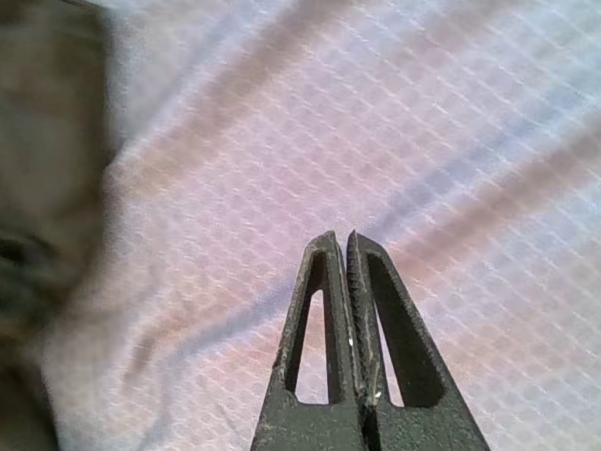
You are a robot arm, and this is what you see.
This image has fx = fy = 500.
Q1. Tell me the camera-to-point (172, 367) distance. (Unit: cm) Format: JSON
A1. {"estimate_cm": 26.5}

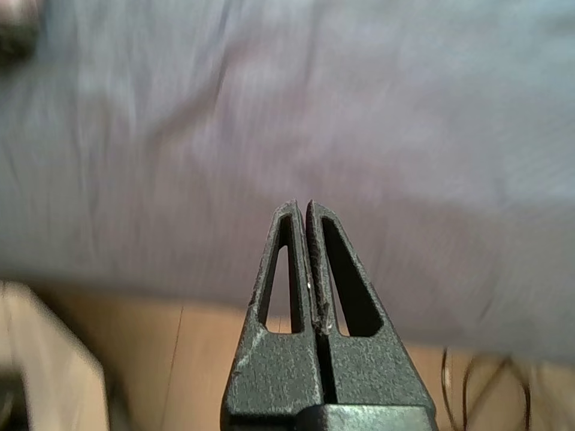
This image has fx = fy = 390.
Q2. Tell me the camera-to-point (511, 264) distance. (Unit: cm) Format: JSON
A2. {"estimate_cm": 27.9}

